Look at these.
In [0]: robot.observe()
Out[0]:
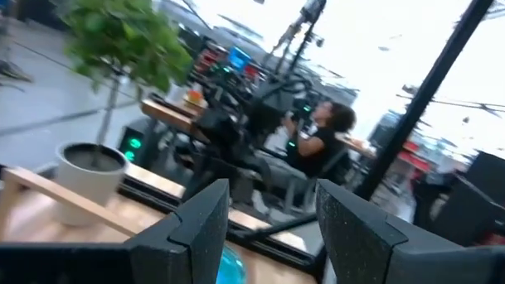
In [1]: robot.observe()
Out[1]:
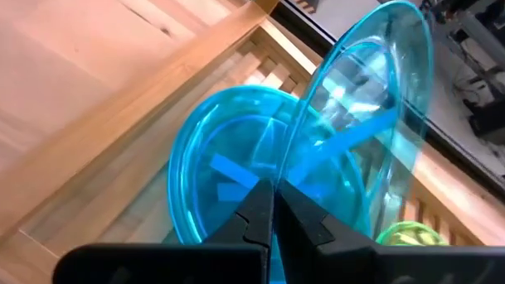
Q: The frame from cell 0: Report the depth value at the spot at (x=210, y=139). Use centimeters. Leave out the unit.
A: 42.9
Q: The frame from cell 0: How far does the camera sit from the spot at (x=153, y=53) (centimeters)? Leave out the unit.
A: 45.6
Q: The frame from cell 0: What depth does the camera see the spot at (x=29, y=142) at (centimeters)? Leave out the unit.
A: 229.9
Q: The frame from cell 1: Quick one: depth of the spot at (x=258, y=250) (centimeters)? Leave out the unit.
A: 3.5
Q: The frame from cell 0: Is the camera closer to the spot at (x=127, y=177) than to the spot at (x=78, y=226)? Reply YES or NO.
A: NO
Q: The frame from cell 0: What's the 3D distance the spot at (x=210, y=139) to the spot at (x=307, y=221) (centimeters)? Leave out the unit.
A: 43.9
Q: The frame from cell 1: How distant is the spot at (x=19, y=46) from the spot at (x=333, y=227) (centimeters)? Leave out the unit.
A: 18.9
